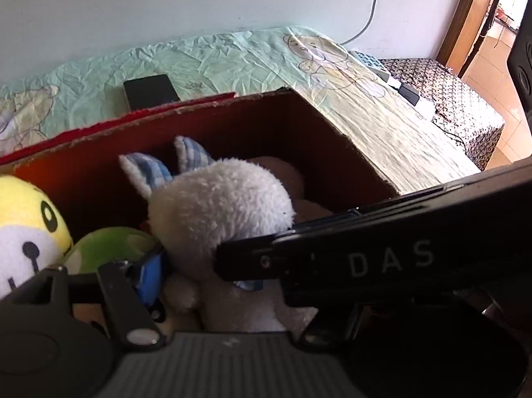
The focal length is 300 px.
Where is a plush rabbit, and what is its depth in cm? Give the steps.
Location: (232, 199)
Edges: (170, 259), (293, 218)
Span in pixels = sqrt((293 - 170)^2 + (259 - 218)^2) = 130 px
True span: about 6.5 cm
Depth = focal length * true span / span in pixels = 300 * 6.5 / 130 = 15.0 cm
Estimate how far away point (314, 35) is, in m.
0.66
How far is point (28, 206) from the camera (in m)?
0.14
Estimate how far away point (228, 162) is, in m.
0.16
